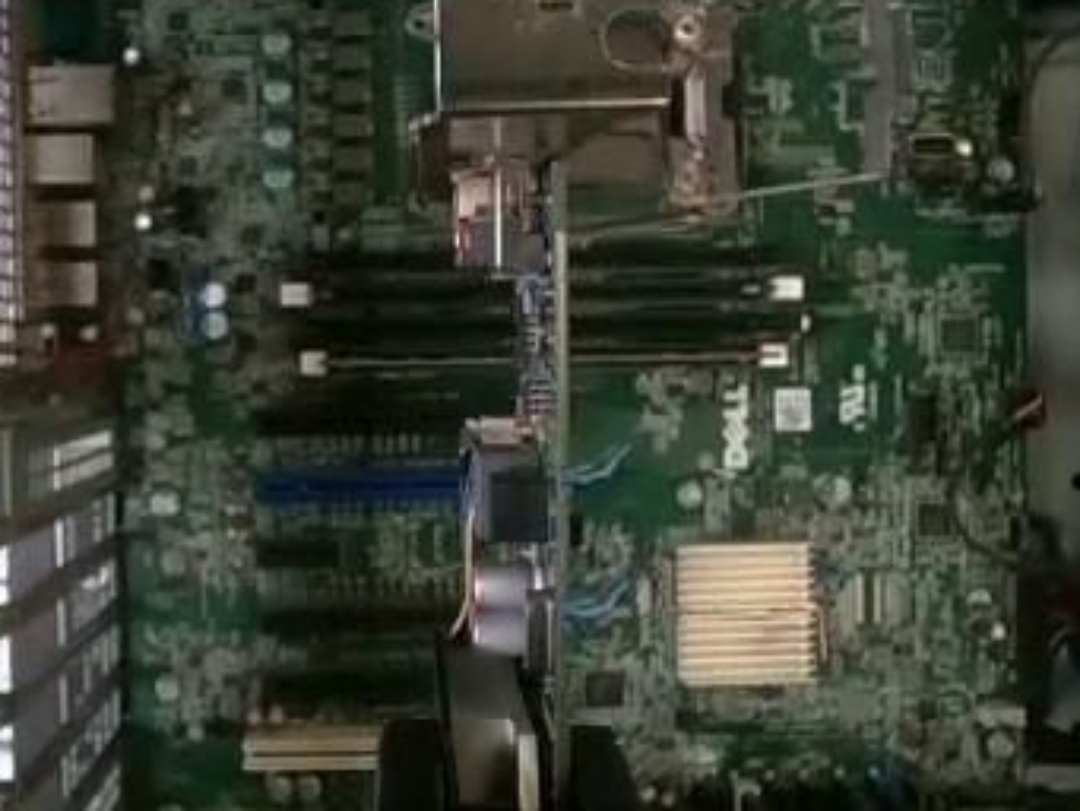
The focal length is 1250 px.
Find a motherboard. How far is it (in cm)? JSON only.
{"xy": [783, 460], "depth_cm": 38.8}
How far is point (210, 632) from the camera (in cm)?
39.1
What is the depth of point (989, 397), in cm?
38.8
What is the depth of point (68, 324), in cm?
37.2
